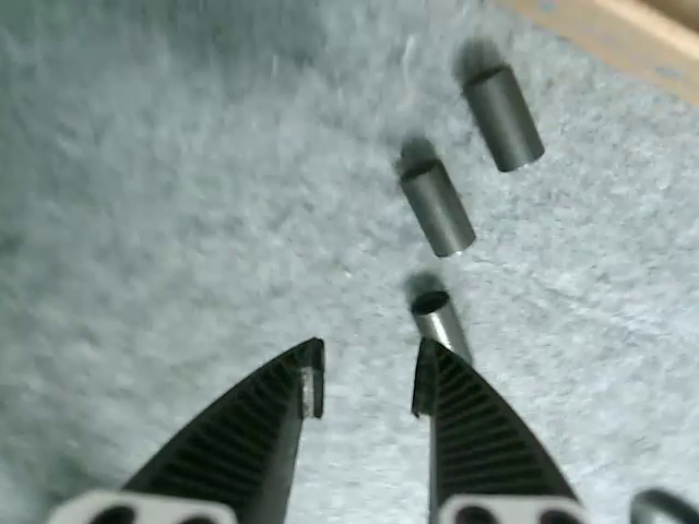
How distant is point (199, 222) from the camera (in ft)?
0.672

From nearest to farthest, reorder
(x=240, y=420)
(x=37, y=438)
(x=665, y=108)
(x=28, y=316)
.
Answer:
1. (x=240, y=420)
2. (x=665, y=108)
3. (x=28, y=316)
4. (x=37, y=438)

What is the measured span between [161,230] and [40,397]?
0.345 feet

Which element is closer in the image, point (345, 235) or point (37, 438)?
point (345, 235)

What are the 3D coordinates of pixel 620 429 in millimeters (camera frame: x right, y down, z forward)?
(127, 82, 243)

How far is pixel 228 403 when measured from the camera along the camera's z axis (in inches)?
3.93

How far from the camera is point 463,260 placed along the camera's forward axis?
21.3 cm

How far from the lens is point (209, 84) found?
7.39 inches

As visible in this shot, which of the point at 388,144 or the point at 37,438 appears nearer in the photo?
the point at 388,144

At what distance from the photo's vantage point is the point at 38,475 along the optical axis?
0.248 metres

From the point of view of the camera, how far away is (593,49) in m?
0.177

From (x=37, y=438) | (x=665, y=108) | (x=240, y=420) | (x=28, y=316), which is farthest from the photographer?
(x=37, y=438)

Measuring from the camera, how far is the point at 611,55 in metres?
0.173

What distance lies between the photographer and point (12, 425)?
23.7 centimetres

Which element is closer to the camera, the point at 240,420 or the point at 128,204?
the point at 240,420

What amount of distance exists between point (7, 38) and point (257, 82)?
0.094 meters

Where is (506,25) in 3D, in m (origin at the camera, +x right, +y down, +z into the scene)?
(0.053, -0.088, 0.183)

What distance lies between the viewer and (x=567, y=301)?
22.0 centimetres

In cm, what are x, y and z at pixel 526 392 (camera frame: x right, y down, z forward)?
(7.8, 6.2, 23.5)

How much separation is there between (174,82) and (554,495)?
0.598 ft

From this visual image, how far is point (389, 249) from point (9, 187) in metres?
0.157

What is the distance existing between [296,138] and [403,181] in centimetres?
4.6

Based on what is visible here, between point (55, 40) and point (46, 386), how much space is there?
0.497ft
